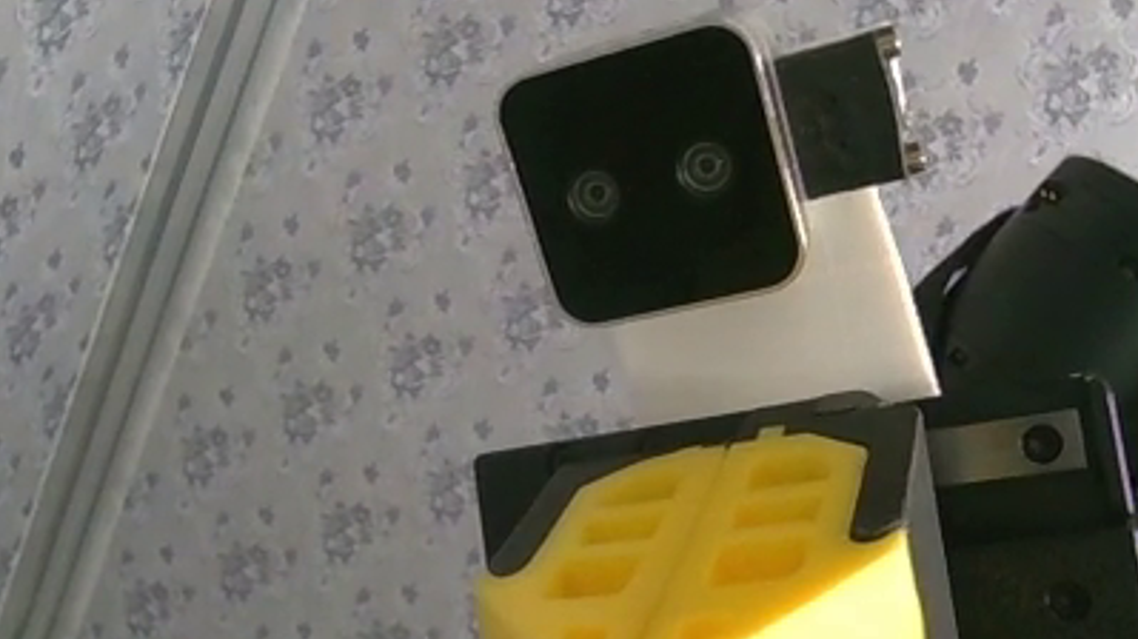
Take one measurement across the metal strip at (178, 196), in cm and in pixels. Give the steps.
Physical span ~ 5.1 cm
Edges: (145, 185), (223, 212)
Span in pixels = sqrt((223 - 145)**2 + (212 - 185)**2) = 83 px
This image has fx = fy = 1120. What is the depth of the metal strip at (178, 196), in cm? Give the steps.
Distance from the camera = focal length * physical span / span in pixels = 1120 * 5.1 / 83 = 68.8 cm
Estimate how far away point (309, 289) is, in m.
0.75
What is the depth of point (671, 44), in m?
0.16
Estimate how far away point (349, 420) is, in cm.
75.8
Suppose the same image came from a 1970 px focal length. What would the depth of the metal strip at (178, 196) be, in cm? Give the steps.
Distance from the camera = focal length * physical span / span in pixels = 1970 * 5.1 / 83 = 121.0 cm
